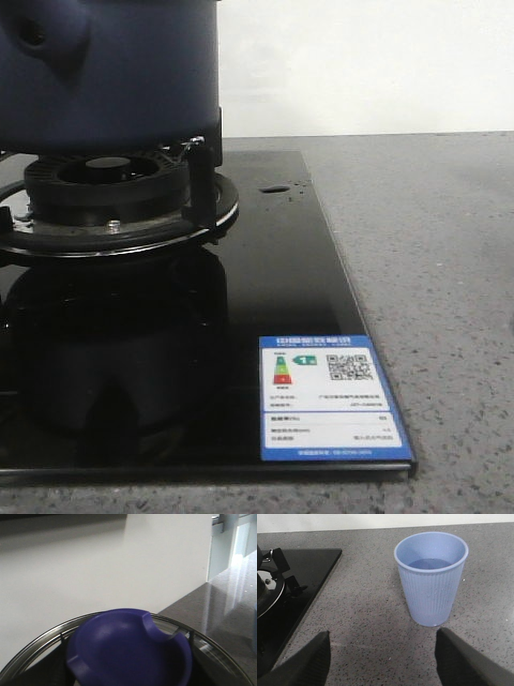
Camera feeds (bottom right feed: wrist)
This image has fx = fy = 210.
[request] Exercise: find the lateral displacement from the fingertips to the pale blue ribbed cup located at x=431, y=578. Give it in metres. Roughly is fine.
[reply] Right: 0.05 m.
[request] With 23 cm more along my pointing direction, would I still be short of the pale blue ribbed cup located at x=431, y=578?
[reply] Nope.
